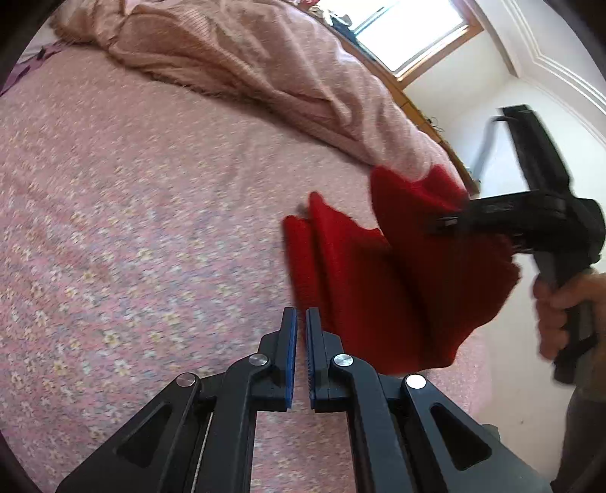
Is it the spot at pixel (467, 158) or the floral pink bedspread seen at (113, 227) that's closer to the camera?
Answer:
the floral pink bedspread seen at (113, 227)
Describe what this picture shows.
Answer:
A wrist-camera view shows black gripper fingers over a bed with a floral cover, where a hand-held black gripper on the right is by a piece of red cloth.
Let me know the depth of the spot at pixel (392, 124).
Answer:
It's 17.4 inches away.
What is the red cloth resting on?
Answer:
The floral bed cover
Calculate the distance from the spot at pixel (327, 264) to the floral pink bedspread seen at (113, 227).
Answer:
The distance is about 8.0 inches.
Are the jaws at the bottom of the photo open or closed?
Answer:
The jaws are slightly open, with a narrow gap between the fingertips.
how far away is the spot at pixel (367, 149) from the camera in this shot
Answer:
Its depth is about 19.1 inches.
